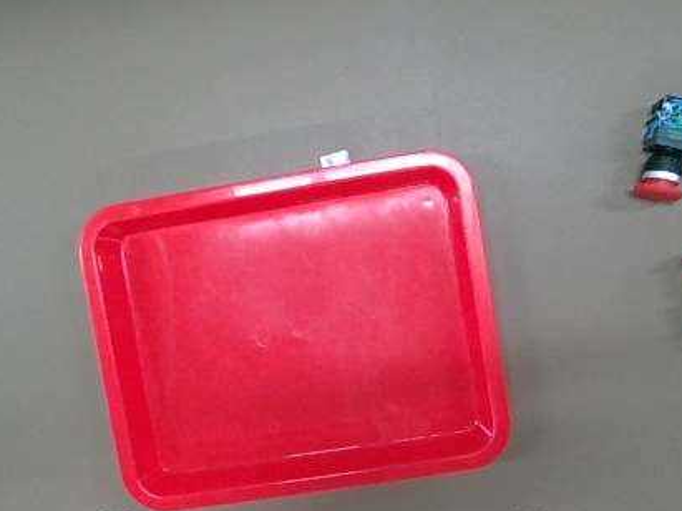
Depth reading at the spot at pixel (423,65)? No need to be exact. Reply in plain English.
From the lens, the spot at pixel (423,65) is about 545 millimetres away.
How far back from the lens is the red tray at (103,360)? No need to be exact. Reply in plain English.
The red tray at (103,360) appears at a camera distance of 542 millimetres.
Would the spot at pixel (624,274) be more than 250 millimetres from the camera in this shot? Return a boolean.
true
What's the distance to the red buttons at (667,150) from the camera position? No need to be exact. Reply in plain English.
In camera coordinates, the red buttons at (667,150) has a depth of 505 millimetres.
Tell me the distance between the red tray at (103,360) and the spot at pixel (624,274). No need to be exact. Reply in plain English.
The estimated distance from the spot at pixel (624,274) to the red tray at (103,360) is 444 millimetres.
